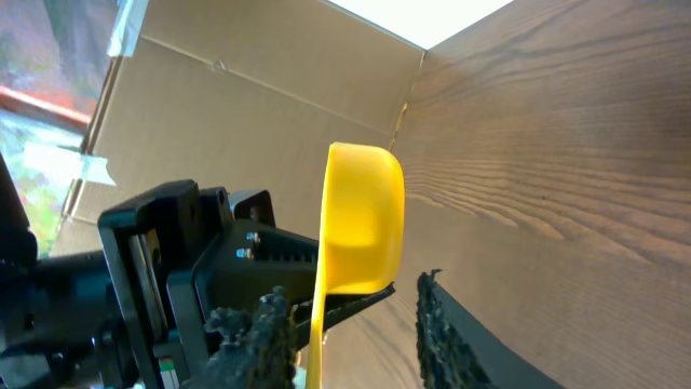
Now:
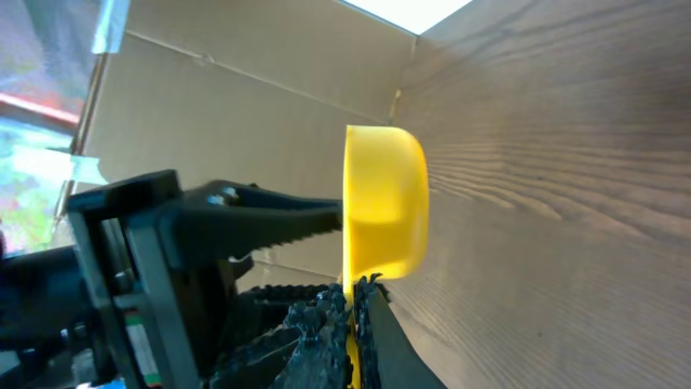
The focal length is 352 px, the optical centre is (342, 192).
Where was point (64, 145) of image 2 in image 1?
[74, 144]
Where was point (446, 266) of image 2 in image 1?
[447, 280]
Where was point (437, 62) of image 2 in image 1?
[445, 77]
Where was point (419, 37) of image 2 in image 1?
[427, 52]
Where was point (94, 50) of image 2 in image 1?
[109, 52]
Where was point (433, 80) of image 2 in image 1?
[440, 95]
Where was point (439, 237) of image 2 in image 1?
[442, 251]
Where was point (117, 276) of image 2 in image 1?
moved
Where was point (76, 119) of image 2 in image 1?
[87, 119]
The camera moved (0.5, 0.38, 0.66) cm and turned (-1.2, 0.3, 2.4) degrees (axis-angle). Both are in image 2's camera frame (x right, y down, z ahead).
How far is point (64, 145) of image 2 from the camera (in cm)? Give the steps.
In image 1: (74, 144)
Lens distortion: small
Corrected for the turn = (74, 144) rotated by (1.2, -0.3, -2.4) degrees = (68, 148)
Parallax in x = 68 - 64 = 4 px, too small to triangulate
Depth ≈ 72.6 cm
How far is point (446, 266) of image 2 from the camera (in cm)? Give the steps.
In image 1: (447, 280)
Lens distortion: small
Corrected for the turn = (447, 280) rotated by (1.2, -0.3, -2.4) degrees = (448, 268)
Parallax in x = 448 - 446 = 2 px, too small to triangulate
Depth ≈ 48.3 cm
